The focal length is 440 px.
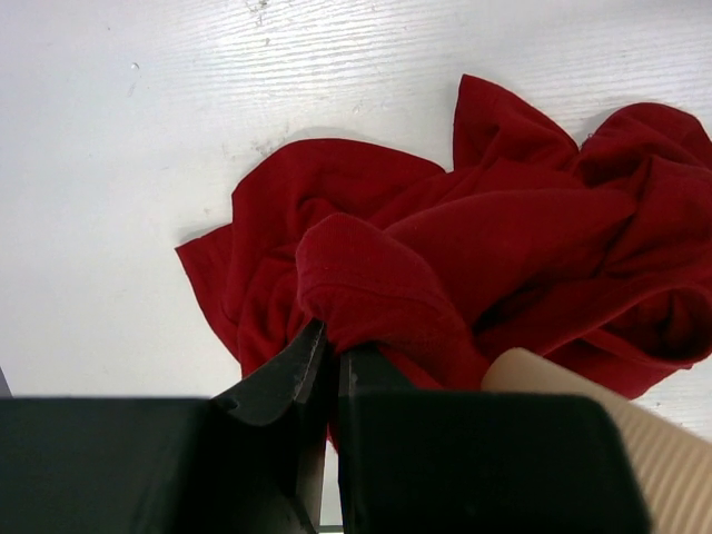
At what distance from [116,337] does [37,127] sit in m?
0.165

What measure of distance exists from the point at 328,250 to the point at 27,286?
1.096 ft

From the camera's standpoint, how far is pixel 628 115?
25.2 cm

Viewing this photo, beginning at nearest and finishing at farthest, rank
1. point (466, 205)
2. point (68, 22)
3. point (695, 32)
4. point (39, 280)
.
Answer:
point (466, 205)
point (695, 32)
point (68, 22)
point (39, 280)

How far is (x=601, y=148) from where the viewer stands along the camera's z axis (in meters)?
0.242

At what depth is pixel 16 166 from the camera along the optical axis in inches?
12.40

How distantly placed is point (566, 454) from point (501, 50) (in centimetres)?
28.4

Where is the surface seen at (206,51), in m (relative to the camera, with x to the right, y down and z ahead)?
(-0.094, -0.144, 0.279)

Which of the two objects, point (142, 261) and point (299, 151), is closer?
point (299, 151)

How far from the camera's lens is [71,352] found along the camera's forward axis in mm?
357

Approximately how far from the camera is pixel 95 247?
0.327m

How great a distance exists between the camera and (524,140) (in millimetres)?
250

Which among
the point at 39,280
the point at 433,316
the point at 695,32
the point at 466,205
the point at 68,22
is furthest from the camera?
the point at 39,280

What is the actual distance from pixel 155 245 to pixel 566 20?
0.309 metres

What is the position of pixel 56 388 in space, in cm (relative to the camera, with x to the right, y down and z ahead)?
(-25.5, 9.9, 37.1)

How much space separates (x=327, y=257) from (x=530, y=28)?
0.225 metres

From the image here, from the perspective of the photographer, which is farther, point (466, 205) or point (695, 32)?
point (695, 32)

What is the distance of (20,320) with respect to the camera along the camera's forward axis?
1.161 ft

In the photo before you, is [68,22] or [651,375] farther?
[68,22]

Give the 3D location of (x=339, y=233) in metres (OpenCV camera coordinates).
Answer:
(-0.003, -0.012, 0.128)

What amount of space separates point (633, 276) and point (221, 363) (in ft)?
0.945

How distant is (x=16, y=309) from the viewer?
35.1 cm

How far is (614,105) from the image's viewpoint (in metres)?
0.264
